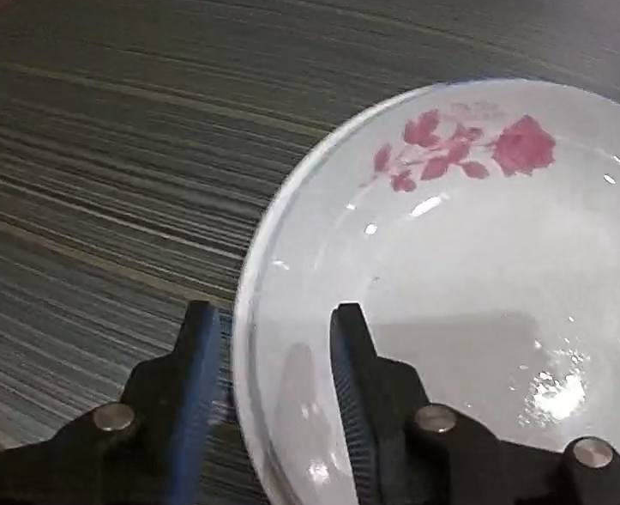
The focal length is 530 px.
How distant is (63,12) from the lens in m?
0.230

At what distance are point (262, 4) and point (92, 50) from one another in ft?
0.282

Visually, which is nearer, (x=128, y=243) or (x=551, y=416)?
(x=551, y=416)

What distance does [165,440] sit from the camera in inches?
3.06

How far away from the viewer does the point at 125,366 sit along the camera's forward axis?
167 mm

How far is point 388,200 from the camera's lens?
0.568ft

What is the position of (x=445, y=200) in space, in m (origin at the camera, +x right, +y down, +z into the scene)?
(0.047, -0.017, 0.179)

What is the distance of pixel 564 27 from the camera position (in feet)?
0.790

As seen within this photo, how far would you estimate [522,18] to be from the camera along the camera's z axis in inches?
9.47

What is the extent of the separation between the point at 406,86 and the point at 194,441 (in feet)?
0.587

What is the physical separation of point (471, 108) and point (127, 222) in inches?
5.13

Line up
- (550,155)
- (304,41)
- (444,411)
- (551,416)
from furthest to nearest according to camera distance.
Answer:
(304,41) > (550,155) > (551,416) > (444,411)

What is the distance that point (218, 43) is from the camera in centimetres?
22.3

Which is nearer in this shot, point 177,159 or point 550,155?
point 550,155

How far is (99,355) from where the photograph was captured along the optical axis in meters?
0.167

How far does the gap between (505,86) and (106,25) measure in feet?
0.609

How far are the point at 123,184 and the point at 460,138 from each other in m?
0.127

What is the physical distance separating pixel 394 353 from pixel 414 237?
0.130 feet

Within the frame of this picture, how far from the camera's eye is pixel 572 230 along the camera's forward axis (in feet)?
0.576

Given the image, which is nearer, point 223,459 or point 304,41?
point 223,459

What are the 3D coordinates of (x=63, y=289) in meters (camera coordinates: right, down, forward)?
(-0.088, 0.015, 0.175)

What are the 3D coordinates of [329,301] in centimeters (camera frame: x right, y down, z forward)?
(0.6, 1.5, 16.1)

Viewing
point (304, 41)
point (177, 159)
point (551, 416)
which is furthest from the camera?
point (304, 41)
